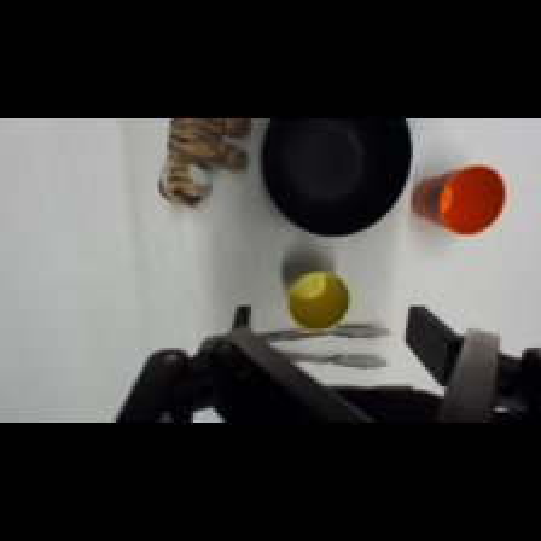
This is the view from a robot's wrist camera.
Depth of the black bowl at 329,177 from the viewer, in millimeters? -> 398
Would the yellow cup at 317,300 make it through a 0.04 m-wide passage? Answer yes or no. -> no
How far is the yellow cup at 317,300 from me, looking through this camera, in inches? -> 17
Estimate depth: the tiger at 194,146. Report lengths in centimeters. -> 32
